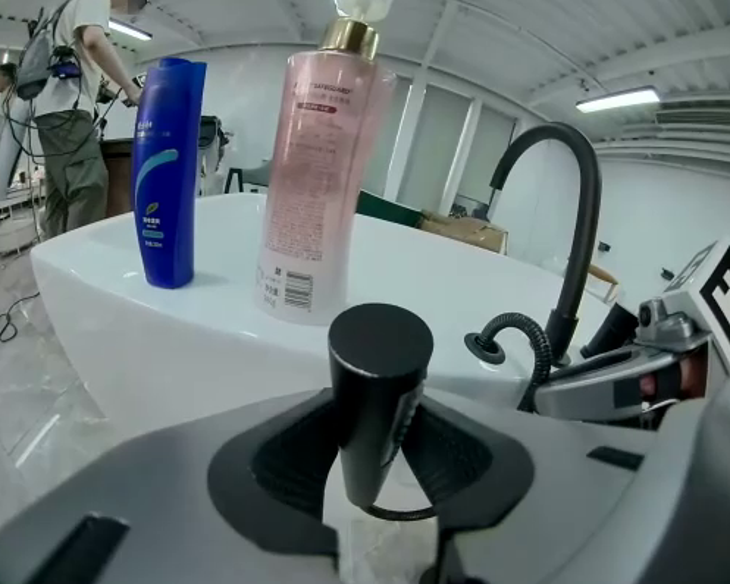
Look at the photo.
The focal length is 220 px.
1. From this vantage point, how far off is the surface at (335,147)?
About 4.5 inches from the camera.
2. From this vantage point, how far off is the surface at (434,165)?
About 125.0 inches from the camera.
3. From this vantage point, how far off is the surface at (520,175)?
About 116.9 inches from the camera.
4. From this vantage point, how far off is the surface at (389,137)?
About 117.5 inches from the camera.
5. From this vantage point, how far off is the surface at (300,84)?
About 3.8 inches from the camera.
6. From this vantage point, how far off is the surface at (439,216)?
About 110.5 inches from the camera.
